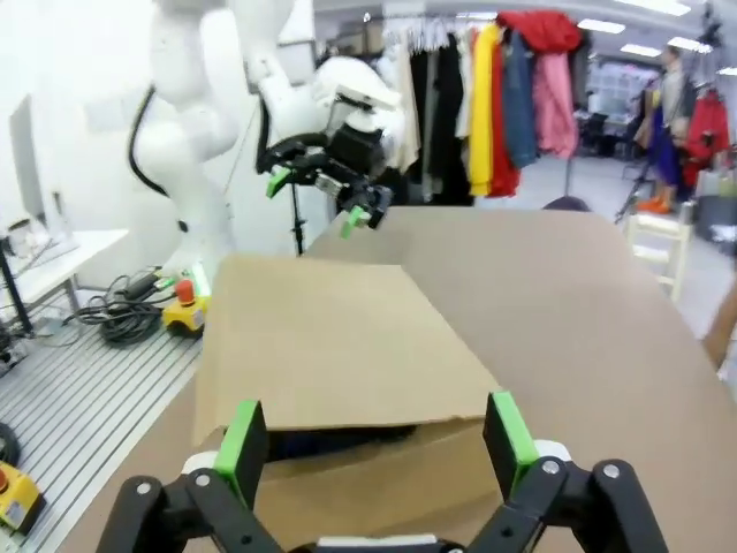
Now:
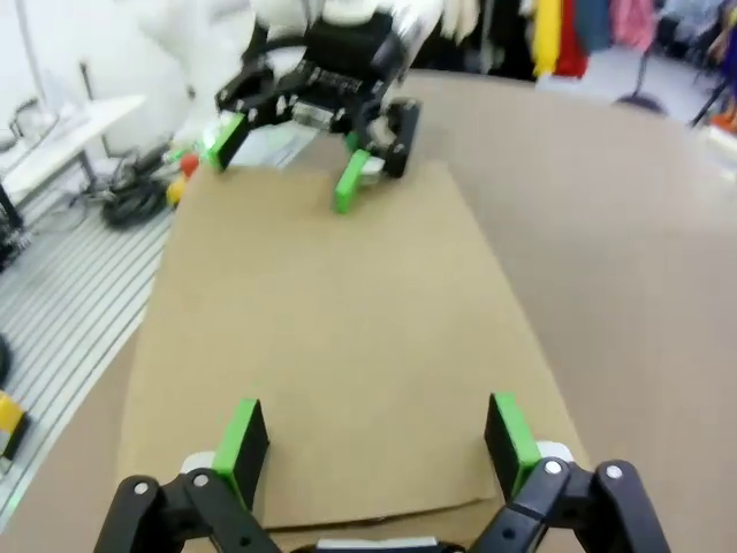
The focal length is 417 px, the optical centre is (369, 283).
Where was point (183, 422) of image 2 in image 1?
hidden
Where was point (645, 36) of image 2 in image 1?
[569, 141]
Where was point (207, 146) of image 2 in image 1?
[198, 275]
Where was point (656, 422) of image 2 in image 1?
[590, 416]
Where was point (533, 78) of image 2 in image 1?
[470, 201]
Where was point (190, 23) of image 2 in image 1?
[183, 164]
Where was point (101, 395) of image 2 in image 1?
[146, 452]
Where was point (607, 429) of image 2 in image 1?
[551, 426]
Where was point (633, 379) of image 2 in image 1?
[566, 393]
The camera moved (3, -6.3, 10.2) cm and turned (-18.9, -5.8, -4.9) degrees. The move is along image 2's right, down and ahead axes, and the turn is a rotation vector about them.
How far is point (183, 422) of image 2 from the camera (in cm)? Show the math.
In image 1: hidden, so can't triangulate
Depth by eye ≈ 15.6 cm
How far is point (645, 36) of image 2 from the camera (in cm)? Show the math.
In image 1: (569, 141)
Lens distortion: too large to triangulate
Depth by eye ≈ 121.6 cm
